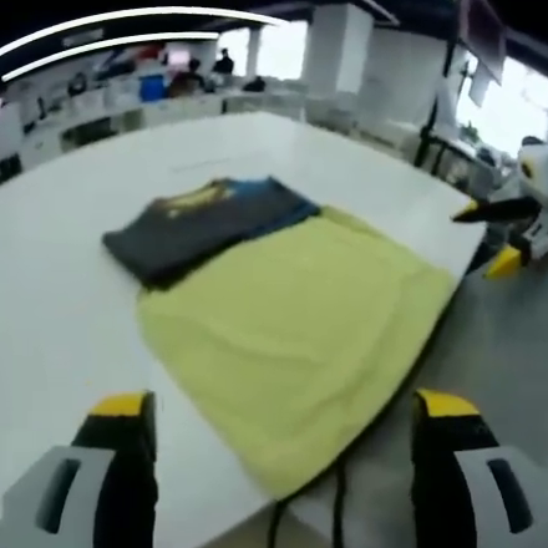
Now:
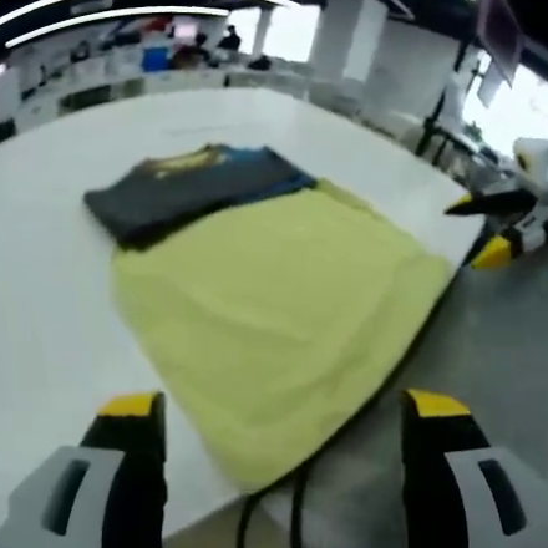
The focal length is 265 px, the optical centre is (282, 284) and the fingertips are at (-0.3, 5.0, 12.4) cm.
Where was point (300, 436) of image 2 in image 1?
[320, 447]
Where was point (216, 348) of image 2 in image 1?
[240, 374]
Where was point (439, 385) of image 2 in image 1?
[447, 387]
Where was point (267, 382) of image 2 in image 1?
[288, 402]
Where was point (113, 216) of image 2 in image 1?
[134, 257]
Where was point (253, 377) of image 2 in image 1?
[276, 398]
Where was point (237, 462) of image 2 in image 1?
[267, 473]
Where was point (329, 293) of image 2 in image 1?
[339, 316]
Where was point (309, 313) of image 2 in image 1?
[322, 337]
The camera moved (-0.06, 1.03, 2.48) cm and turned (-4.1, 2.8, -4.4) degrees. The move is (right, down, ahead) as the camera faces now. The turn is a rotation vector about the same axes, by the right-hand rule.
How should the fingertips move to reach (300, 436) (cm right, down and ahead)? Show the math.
In image 1: (320, 447)
Lens distortion: too large to triangulate
Estimated depth ≈ 16.2 cm
Right of the camera ≈ 1.3 cm
Down from the camera ≈ 10.6 cm
From the fingertips = (right, down, depth) − fingertips = (1.3, 10.6, 16.2) − (-0.3, 5.0, 12.4) = (1.6, 5.6, 3.8) cm
Between the fingers? no
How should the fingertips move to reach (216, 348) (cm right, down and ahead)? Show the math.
In image 1: (240, 374)
Lens distortion: small
Corrected for the turn = (240, 374) rotated by (4.1, -2.8, 4.4) degrees = (222, 350)
Parallax in x = 222 − 216 = 6 px, too small to triangulate
Estimated depth ≈ 19.4 cm
Right of the camera ≈ -5.0 cm
Down from the camera ≈ 4.9 cm
From the fingertips = (right, down, depth) − fingertips = (-5.0, 4.9, 19.4) − (-0.3, 5.0, 12.4) = (-4.7, -0.1, 7.0) cm
Between the fingers? no
